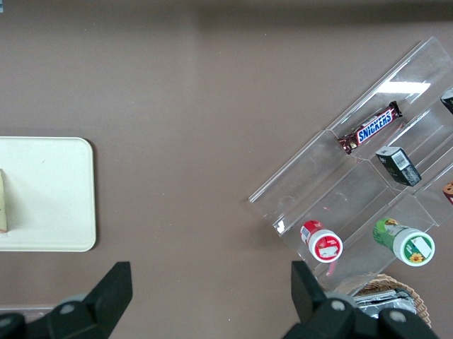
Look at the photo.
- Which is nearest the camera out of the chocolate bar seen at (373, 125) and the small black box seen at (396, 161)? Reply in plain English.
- Comparing how far the chocolate bar seen at (373, 125) and the small black box seen at (396, 161) are from the camera, the nearer is the small black box.
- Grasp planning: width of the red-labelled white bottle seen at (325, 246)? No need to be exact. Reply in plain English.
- To fit around the red-labelled white bottle seen at (325, 246), the fingers should spread 5 cm.
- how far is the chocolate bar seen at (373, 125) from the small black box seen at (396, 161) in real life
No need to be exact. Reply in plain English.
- The chocolate bar seen at (373, 125) lies at a distance from the small black box seen at (396, 161) of about 11 cm.
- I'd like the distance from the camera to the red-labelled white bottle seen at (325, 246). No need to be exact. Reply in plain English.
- From the viewpoint of this photo, the red-labelled white bottle seen at (325, 246) is 44 cm away.
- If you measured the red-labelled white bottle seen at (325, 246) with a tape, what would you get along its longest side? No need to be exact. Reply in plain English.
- The longest visible dimension of the red-labelled white bottle seen at (325, 246) is 8 cm.
